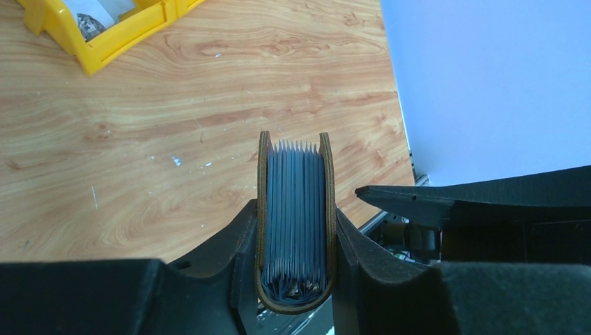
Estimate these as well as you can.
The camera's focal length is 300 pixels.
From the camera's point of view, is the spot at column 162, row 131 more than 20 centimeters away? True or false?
True.
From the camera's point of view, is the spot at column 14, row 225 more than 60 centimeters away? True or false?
False.
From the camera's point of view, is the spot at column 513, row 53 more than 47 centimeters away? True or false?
True.
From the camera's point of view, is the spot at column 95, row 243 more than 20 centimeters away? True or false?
True.
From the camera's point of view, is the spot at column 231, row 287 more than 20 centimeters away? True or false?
False.
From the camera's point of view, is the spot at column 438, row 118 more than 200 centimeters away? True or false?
False.
